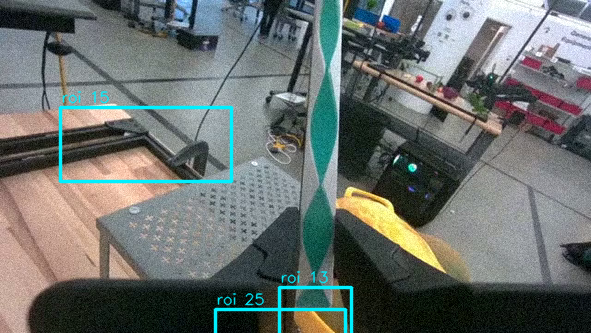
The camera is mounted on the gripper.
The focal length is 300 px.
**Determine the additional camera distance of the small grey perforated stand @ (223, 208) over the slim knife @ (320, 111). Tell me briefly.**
About 22 cm.

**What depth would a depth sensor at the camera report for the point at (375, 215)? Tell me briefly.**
Somewhere near 21 cm.

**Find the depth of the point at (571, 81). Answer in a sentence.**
It's roughly 433 cm from the lens.

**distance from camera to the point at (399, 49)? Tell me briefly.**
Depth: 279 cm.

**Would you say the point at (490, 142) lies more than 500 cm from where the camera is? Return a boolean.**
False

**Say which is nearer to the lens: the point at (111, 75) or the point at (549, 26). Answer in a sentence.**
The point at (111, 75) is in front.

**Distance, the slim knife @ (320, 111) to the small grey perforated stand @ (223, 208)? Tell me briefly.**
About 25 cm.

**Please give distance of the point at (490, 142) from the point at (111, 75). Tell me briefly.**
Approximately 333 cm.

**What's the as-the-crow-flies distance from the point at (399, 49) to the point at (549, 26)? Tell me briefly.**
About 315 cm.

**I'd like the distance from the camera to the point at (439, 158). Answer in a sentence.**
It's about 232 cm away.

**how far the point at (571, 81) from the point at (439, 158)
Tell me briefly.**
Straight line: 374 cm.

